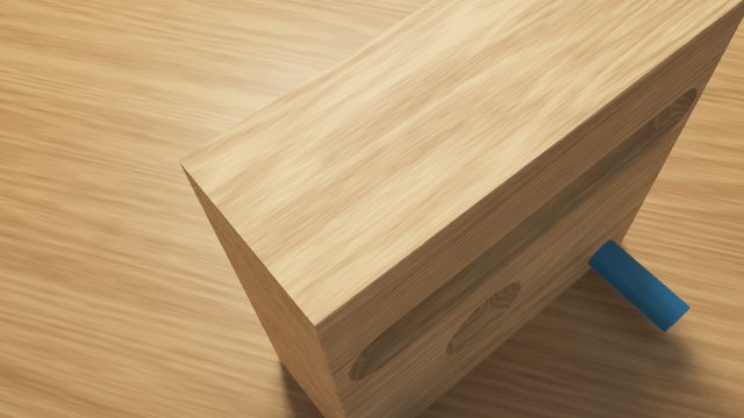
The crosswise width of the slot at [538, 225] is 3.0 centimetres.
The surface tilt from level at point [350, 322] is 90 deg.
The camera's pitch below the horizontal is 59 deg.
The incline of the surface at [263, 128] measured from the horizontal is 0 deg.
